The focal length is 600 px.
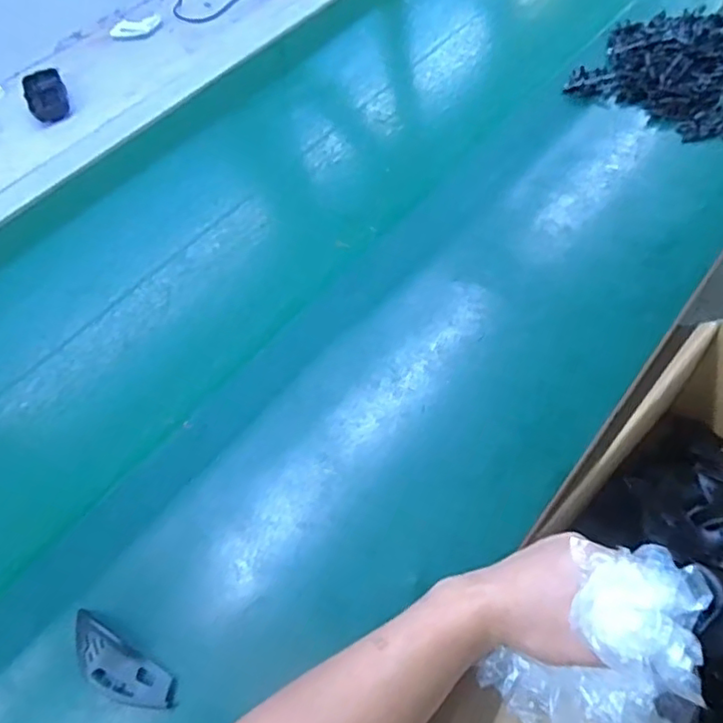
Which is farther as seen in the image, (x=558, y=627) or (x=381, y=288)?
(x=381, y=288)

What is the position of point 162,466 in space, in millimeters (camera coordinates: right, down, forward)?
(-179, 95, 546)

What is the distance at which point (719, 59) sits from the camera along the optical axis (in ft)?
2.361

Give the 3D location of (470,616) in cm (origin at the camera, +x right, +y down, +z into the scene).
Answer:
(7.4, 17.1, 40.0)

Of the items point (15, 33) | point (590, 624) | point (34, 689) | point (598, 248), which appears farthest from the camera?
point (15, 33)

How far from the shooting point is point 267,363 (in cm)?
59.3

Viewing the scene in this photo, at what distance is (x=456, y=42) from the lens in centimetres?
86.1

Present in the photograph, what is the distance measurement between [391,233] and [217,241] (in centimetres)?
19.4

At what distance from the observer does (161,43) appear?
0.921 meters

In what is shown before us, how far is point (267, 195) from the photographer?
0.696 metres

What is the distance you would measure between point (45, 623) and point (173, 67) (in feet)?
2.478

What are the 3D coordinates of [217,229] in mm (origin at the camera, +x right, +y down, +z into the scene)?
(-162, -149, 676)

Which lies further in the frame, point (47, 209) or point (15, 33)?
point (15, 33)

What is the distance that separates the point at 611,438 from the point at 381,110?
1.669 ft

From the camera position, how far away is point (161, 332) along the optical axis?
0.618 metres

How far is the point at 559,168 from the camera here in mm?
695

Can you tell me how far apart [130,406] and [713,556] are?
631mm

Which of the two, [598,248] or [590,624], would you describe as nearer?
[590,624]

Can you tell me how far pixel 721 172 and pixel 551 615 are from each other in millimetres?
540

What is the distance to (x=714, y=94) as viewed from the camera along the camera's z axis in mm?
702

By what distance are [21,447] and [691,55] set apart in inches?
34.22

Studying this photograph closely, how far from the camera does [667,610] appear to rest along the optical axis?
1.215ft

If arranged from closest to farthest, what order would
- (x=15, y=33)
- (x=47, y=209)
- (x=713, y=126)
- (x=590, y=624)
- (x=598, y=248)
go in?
(x=590, y=624), (x=598, y=248), (x=713, y=126), (x=47, y=209), (x=15, y=33)
